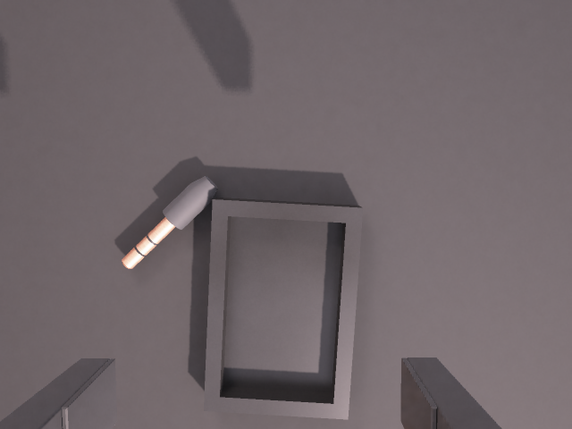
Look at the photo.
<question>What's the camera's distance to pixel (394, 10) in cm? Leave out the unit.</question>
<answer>21.7</answer>
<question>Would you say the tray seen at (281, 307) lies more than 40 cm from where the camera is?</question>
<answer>Nope.</answer>
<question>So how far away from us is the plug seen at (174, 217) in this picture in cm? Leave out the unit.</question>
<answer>21.5</answer>
